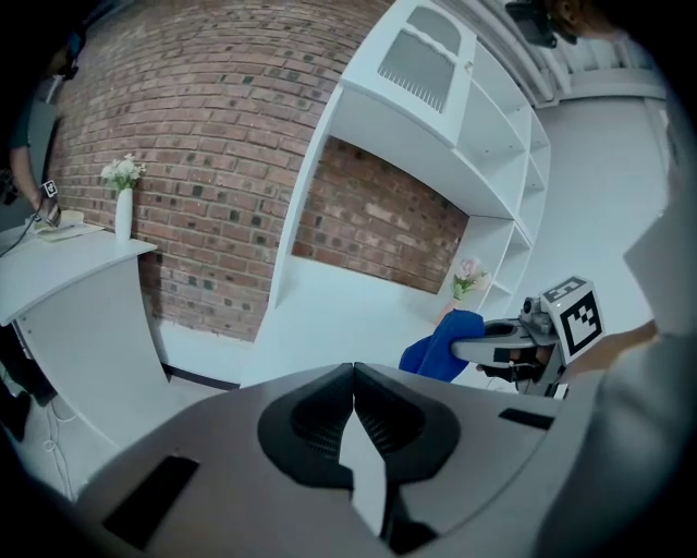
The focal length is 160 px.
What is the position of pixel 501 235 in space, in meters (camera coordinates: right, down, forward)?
(0.584, -0.172, 0.503)

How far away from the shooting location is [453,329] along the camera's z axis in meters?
0.195

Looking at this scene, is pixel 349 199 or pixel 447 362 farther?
pixel 349 199

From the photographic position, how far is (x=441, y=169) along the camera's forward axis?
1.369 ft

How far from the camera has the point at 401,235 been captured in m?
0.698

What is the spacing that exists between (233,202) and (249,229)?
11.7 centimetres

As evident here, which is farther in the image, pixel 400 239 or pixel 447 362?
pixel 400 239

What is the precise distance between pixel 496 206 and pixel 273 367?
78.5 cm

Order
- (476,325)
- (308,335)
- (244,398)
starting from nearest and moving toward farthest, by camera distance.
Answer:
(244,398)
(476,325)
(308,335)

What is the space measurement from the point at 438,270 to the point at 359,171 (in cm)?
62.6

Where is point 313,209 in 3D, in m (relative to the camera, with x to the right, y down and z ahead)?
(-0.144, -0.258, 0.570)

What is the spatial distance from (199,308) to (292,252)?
1.660 ft

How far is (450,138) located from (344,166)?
375mm

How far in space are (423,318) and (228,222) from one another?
0.835 meters

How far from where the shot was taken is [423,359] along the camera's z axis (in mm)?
215

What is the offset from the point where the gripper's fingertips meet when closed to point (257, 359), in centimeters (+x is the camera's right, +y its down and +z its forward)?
(-15.3, 6.8, 10.7)

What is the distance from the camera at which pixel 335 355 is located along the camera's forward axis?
0.289 metres

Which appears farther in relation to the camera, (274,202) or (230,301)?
(230,301)

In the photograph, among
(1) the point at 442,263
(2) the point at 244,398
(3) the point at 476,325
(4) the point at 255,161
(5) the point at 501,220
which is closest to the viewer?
(2) the point at 244,398

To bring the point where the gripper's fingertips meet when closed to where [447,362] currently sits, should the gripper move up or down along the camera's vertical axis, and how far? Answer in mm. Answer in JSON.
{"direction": "down", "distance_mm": 62}

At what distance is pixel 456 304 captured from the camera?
565mm

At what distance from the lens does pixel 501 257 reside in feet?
1.630

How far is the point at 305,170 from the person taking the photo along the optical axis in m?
0.266

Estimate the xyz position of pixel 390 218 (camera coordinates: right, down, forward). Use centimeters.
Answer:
(16.0, -25.8, 65.7)

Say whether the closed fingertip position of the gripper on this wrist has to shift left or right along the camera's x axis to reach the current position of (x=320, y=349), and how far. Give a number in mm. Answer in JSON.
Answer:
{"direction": "left", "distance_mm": 67}

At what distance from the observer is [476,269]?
0.467 m

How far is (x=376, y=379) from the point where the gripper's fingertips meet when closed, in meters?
0.026
